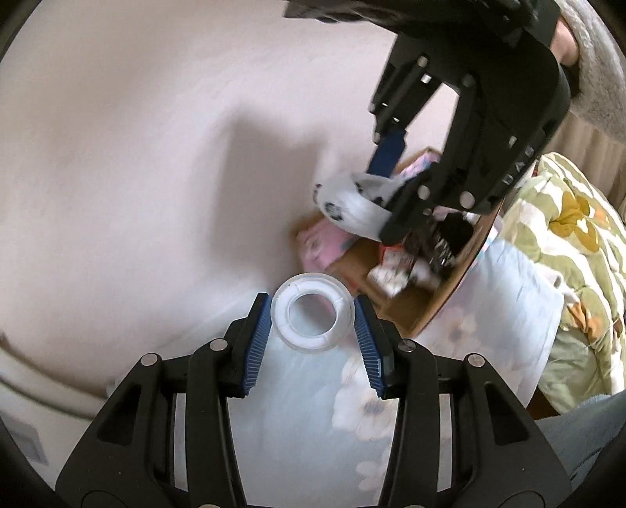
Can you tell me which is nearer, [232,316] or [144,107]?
[144,107]

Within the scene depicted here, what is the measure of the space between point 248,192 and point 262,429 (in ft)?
0.868

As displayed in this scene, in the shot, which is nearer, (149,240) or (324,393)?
(149,240)

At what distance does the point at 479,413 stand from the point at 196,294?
0.294 meters

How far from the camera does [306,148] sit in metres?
0.250

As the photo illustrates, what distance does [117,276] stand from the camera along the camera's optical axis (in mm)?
180

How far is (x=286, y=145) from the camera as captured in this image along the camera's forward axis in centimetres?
23.1

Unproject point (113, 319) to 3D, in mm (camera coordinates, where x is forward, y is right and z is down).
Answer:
(197, -227, 78)

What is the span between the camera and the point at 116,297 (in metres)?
0.190

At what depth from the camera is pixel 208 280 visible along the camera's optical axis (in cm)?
27.0

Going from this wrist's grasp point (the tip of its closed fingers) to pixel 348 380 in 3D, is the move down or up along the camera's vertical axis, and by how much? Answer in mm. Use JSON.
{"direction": "down", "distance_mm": 115}

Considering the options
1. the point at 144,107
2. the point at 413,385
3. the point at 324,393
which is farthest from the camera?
the point at 324,393

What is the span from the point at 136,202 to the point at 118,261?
0.063 meters

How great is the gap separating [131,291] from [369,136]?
35.0 centimetres

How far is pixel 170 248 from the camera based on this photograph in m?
0.211

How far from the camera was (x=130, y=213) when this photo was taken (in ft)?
0.533

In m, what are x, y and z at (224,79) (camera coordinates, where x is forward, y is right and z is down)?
(0.148, -0.071, -0.139)

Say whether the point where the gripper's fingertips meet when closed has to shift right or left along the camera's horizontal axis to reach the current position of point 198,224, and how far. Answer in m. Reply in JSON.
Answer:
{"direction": "left", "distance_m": 0.113}

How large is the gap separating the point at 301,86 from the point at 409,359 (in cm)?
23.7

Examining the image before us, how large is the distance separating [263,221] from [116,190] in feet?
0.552

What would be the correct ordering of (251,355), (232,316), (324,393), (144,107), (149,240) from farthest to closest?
1. (232,316)
2. (324,393)
3. (149,240)
4. (144,107)
5. (251,355)

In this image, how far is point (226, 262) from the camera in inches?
10.80

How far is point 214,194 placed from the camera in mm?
213

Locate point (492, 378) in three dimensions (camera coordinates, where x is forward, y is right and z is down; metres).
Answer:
(0.055, 0.060, 0.042)

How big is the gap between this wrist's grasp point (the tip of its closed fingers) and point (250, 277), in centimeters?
20.5

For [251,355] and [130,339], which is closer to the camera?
[251,355]

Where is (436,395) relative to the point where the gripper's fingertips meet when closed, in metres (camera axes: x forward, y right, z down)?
(-0.079, 0.034, 0.005)
